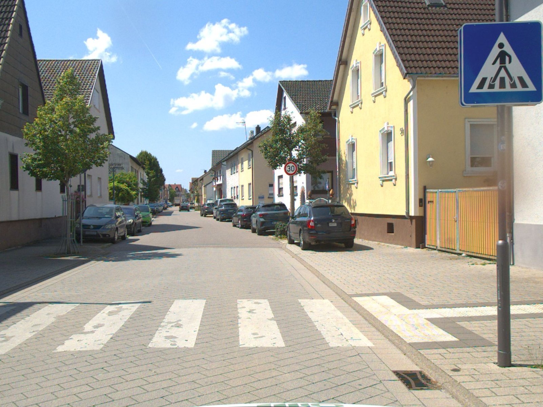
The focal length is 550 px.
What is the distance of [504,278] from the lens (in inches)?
410

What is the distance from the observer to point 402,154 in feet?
58.8

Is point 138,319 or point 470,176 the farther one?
point 470,176

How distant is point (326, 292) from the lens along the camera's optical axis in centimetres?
984

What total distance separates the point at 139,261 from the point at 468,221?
930 centimetres

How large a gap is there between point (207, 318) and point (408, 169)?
1143 cm

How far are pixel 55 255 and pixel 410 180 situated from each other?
458 inches

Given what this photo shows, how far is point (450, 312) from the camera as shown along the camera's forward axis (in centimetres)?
771

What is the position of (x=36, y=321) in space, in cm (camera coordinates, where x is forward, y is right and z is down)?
(769, -330, 157)

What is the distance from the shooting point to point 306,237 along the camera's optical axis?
17.4 metres

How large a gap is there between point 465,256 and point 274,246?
7.98m

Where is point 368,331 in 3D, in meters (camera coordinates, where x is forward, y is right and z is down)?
(6.78, 1.20, 1.51)

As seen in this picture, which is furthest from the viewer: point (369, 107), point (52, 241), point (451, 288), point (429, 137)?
point (52, 241)

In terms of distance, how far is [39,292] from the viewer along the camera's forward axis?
10437 mm

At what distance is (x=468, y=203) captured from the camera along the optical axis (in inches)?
580

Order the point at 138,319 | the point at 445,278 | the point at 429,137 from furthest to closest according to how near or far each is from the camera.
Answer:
1. the point at 429,137
2. the point at 445,278
3. the point at 138,319

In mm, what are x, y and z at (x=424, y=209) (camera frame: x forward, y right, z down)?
(17169, 4791, 191)

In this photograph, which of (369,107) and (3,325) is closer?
(3,325)

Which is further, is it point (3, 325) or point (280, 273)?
point (280, 273)

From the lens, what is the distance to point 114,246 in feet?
73.9

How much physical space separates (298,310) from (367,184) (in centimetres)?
1365

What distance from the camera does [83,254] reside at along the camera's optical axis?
59.3 ft

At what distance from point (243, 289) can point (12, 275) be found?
6.24m
